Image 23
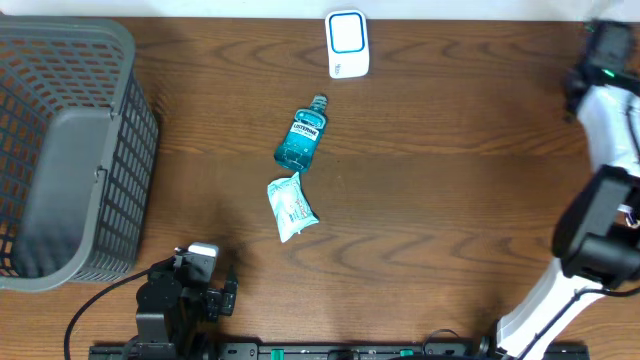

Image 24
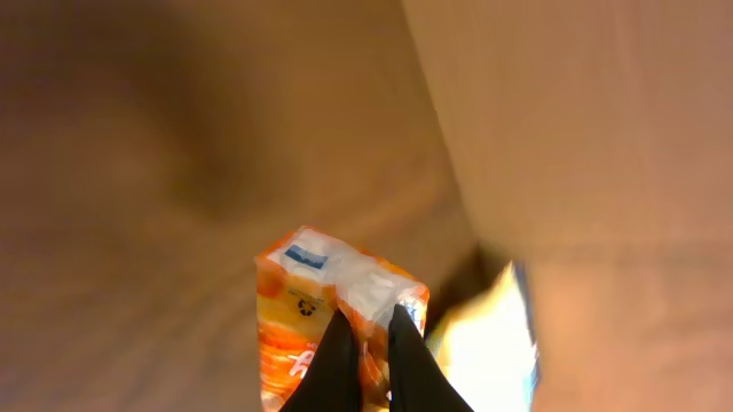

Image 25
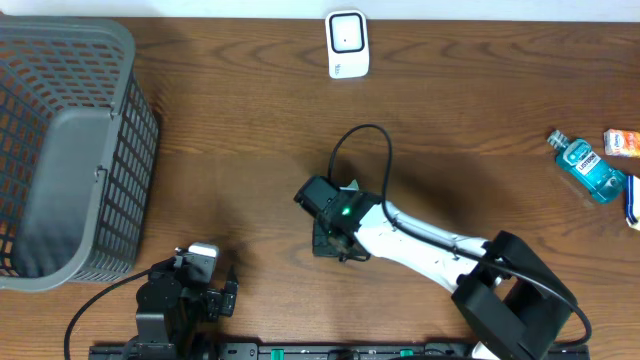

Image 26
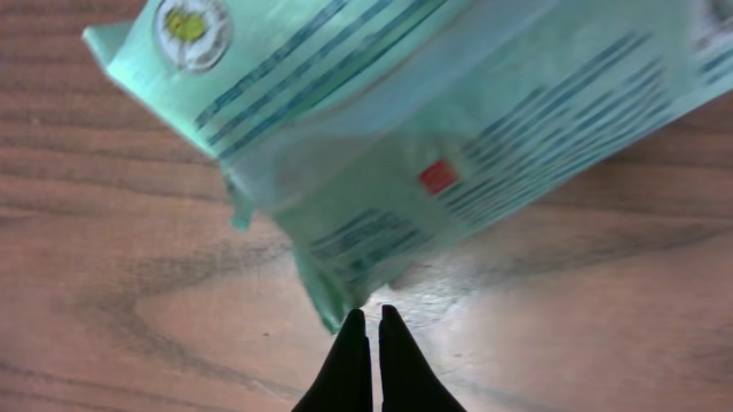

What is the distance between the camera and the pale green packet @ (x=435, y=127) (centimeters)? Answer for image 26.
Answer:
7.9 centimetres
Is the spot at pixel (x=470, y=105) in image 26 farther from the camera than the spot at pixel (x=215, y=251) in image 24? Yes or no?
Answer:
no
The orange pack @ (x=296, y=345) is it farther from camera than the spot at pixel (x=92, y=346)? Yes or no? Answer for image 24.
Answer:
no
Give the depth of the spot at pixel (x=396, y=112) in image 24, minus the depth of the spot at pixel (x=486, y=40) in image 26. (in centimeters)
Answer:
26.2 centimetres
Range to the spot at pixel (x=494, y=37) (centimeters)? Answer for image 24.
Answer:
32.0 centimetres
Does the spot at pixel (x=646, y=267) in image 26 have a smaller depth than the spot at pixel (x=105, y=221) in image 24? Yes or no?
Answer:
yes
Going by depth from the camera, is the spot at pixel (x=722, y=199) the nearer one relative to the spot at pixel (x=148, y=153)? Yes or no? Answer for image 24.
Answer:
no
